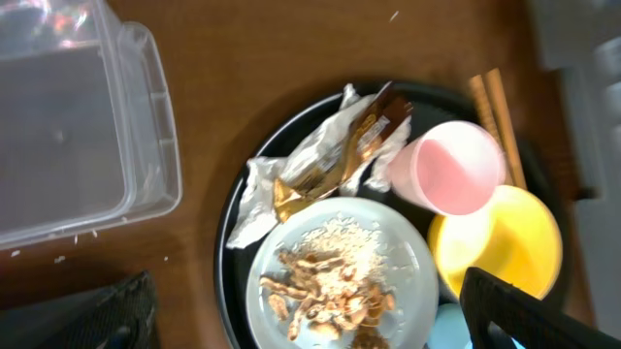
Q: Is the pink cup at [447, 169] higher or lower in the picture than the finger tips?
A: higher
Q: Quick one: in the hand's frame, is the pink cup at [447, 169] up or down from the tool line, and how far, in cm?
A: down 5.3 cm
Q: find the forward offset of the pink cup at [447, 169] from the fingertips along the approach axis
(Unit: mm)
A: about 200 mm
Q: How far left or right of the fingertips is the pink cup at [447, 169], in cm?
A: right 12.9 cm
